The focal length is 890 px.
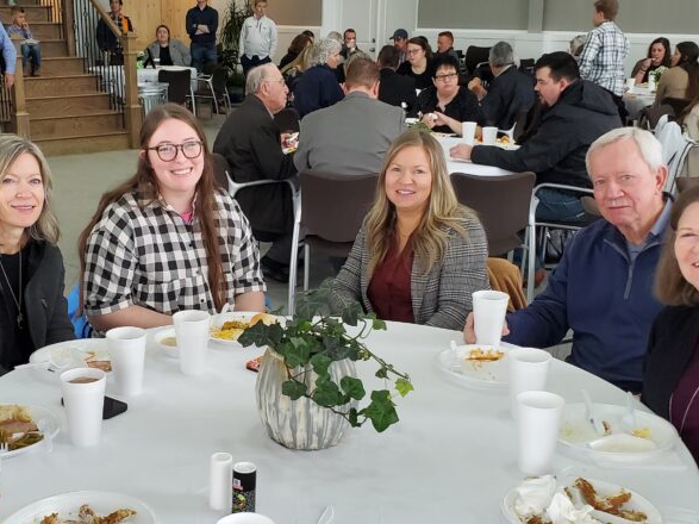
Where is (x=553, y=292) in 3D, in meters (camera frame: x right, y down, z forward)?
(0.59, 0.09, 2.62)

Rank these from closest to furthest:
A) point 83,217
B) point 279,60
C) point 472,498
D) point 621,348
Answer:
point 472,498 → point 621,348 → point 83,217 → point 279,60

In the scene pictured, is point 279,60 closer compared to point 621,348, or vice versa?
point 621,348

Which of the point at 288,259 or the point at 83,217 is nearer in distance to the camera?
the point at 288,259

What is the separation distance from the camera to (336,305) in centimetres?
266

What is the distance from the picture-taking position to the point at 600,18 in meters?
8.40

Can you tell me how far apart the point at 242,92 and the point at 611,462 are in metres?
11.9

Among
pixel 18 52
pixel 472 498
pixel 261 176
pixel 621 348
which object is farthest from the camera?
pixel 18 52

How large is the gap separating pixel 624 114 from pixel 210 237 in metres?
5.98

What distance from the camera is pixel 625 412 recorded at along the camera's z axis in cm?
177

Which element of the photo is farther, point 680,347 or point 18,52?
point 18,52

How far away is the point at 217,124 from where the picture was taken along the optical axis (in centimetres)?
1209

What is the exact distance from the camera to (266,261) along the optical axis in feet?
17.3

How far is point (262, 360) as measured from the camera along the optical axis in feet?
5.34

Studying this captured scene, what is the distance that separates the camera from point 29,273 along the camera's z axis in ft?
7.78

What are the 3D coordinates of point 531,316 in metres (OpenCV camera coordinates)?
(0.52, 0.16, 2.58)

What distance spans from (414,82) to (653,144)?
5.35 meters

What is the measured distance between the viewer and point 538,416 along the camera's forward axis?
1.49m

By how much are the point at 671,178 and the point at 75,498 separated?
5.29m

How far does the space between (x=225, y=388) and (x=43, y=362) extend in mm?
441

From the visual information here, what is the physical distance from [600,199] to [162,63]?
11553 millimetres

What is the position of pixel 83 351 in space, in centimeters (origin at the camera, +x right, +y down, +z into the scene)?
(-63, 21, 206)

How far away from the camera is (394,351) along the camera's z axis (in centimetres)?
215
